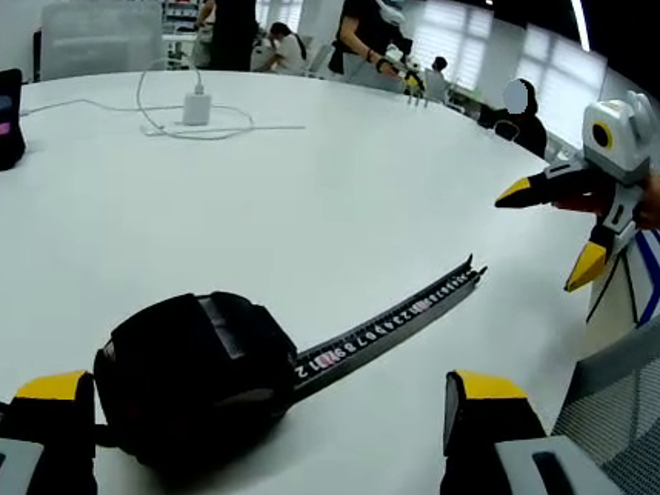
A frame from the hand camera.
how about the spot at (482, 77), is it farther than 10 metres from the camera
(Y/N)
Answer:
N
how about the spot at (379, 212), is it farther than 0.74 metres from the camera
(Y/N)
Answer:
N
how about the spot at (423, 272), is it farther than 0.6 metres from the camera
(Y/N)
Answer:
N
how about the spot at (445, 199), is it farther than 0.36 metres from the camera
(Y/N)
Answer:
Y
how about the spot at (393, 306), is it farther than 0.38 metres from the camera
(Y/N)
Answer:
N
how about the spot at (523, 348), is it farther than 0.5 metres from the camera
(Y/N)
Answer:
N
